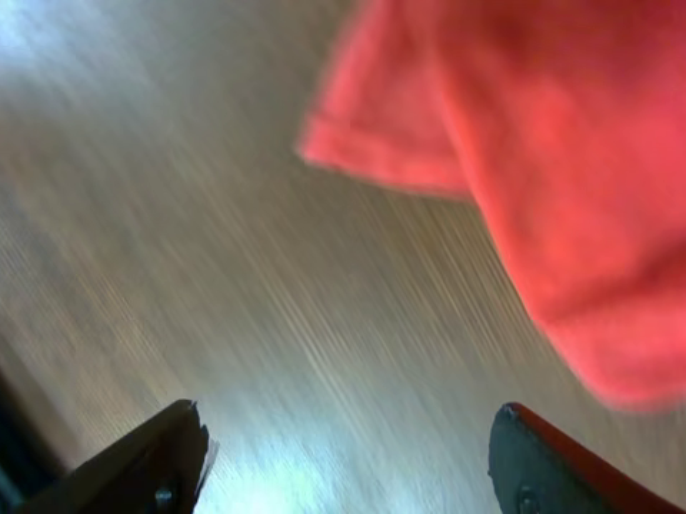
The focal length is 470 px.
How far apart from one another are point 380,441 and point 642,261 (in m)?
0.134

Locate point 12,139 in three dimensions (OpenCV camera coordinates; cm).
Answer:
(-14.8, -5.3, 20.6)

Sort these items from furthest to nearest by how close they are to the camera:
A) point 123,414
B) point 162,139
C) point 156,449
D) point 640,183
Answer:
point 123,414 → point 162,139 → point 640,183 → point 156,449

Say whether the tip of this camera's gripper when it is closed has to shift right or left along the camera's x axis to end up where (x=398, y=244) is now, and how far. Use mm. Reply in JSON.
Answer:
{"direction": "right", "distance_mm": 23}

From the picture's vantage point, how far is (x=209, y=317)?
0.689 feet

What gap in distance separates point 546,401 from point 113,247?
203 mm

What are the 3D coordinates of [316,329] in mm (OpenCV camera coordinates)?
(-12, 32, 205)

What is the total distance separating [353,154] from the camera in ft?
0.618

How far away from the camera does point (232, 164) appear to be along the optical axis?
0.644ft

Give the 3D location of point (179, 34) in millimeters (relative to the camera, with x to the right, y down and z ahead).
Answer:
(-67, -91, 189)

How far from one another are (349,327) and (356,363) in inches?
0.66

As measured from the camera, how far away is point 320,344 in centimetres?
20.6

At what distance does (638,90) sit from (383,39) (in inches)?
3.79

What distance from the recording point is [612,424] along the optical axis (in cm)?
19.8

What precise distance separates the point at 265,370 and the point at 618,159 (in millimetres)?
170

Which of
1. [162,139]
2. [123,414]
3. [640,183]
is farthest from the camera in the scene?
[123,414]

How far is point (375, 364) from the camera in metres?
0.205

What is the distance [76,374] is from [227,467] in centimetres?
8.6

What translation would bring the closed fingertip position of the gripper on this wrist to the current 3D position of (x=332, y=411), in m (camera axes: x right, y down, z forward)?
(-0.005, 0.036, 0.116)

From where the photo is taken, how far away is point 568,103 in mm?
172

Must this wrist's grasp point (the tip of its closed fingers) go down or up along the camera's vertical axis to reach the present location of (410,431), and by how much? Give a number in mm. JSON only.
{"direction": "down", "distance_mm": 44}

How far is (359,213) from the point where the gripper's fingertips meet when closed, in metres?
0.112

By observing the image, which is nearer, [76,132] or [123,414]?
[76,132]

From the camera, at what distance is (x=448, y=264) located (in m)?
0.193

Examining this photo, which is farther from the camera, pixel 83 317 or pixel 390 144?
pixel 83 317

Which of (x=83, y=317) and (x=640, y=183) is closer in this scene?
(x=640, y=183)

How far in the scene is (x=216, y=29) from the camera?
7.36 inches
